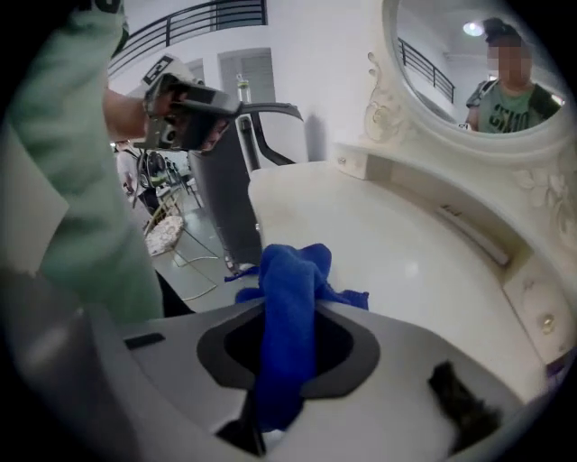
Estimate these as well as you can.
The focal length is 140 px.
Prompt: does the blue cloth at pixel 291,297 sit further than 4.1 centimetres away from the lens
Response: yes

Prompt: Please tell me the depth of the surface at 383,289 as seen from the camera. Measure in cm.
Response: 12.3 centimetres

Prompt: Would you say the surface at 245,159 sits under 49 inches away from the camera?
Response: yes

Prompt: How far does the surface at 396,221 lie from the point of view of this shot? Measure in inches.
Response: 8.1 inches

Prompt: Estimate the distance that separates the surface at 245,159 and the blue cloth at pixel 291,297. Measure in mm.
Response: 683 millimetres

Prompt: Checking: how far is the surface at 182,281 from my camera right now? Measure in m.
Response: 1.053 metres

